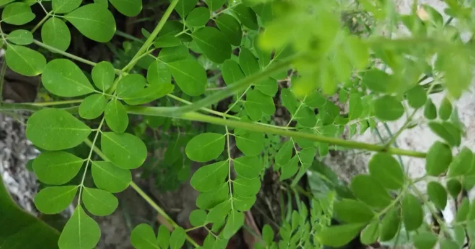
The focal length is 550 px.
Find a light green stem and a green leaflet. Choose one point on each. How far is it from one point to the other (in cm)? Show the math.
Light green stem: at (278, 131), depth ≈ 17.8 cm
Green leaflet: at (55, 130), depth ≈ 19.0 cm
Difference across the image ≈ 7.6 cm
Depth difference = 19.0 - 17.8 = 1.2 cm
Distance = √(difference across the image² + depth difference²) = √(7.6² + 1.2²) = 7.7 cm
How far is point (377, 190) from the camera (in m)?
0.162
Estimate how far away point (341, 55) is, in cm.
12.8
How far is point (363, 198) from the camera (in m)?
0.163
